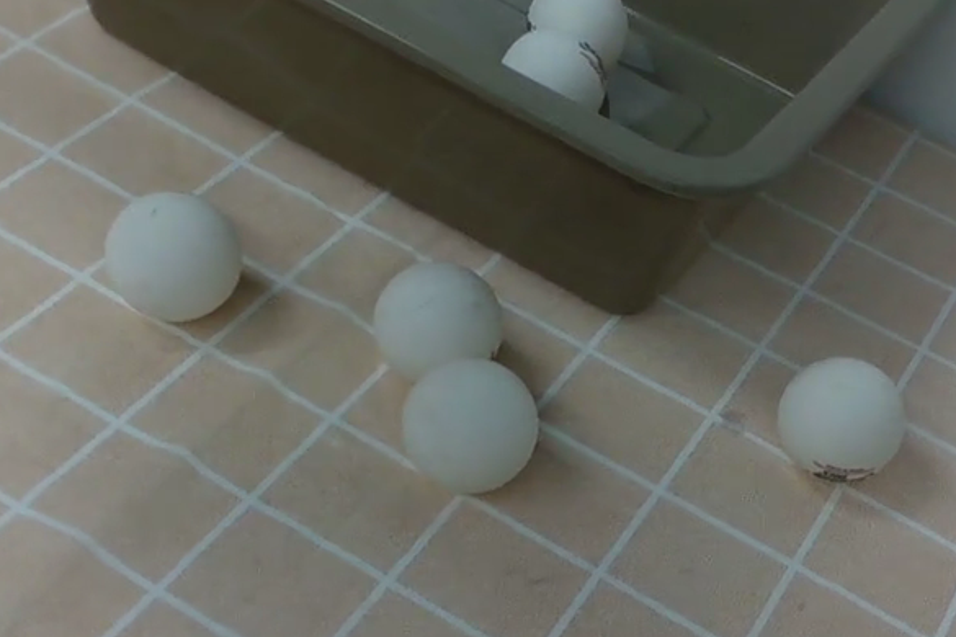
How wide should I open the fingers to get around the ball at (174, 252) in inches? Tell me briefly. Answer: Probably around 1.6 inches.
